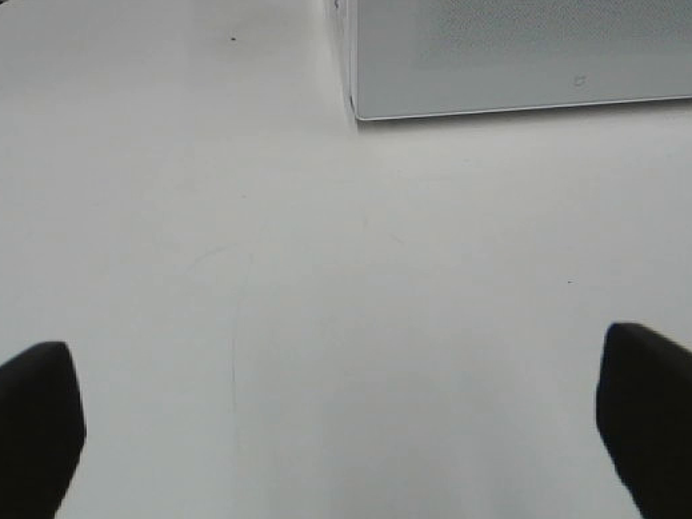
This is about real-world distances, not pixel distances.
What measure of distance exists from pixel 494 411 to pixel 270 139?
0.924 feet

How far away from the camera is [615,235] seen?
0.47m

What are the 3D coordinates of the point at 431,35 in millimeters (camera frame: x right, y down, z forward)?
(61, -161, 469)

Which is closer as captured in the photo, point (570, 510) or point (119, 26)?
point (570, 510)

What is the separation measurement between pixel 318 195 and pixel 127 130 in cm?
17.8

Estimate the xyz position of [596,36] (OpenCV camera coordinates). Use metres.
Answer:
(0.185, -0.165, 0.486)

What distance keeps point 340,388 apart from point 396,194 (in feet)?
0.55

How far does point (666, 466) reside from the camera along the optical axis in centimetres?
10.3

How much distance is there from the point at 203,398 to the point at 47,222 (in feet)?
0.64

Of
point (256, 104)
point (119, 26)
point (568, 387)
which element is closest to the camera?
point (568, 387)

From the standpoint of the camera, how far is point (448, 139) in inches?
21.02

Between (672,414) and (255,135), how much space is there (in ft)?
1.55

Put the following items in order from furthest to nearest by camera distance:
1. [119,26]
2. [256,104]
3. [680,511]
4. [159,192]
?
[119,26]
[256,104]
[159,192]
[680,511]

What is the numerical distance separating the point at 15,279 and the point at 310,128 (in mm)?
249

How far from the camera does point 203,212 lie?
19.14 inches

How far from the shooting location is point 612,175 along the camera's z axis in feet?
1.66

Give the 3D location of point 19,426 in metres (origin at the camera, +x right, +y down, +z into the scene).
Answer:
(-0.049, 0.025, 0.101)

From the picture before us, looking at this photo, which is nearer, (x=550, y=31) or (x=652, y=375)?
(x=652, y=375)

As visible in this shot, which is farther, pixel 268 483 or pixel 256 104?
pixel 256 104

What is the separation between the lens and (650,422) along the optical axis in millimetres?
107

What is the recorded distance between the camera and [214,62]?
1.980ft

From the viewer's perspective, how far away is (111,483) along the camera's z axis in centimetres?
36.3

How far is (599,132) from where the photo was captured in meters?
0.54
